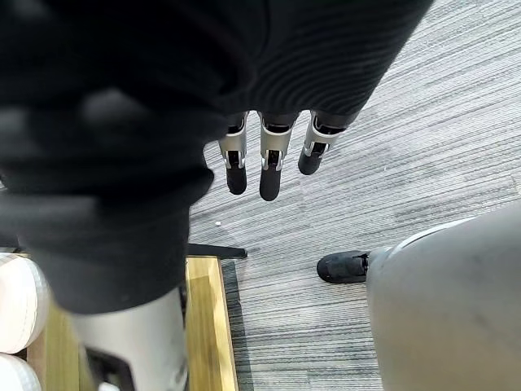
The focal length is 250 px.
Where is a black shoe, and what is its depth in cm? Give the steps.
Location: (340, 268)
Edge pixels: (343, 252), (343, 283)
Apparent size = 283 − 252 = 31 px
Actual size ≈ 6.1 cm
Depth = focal length × actual size / apparent size = 250 × 6.1 / 31 = 49.2 cm
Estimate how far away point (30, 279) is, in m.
0.238
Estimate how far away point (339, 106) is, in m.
0.080
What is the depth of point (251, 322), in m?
0.599
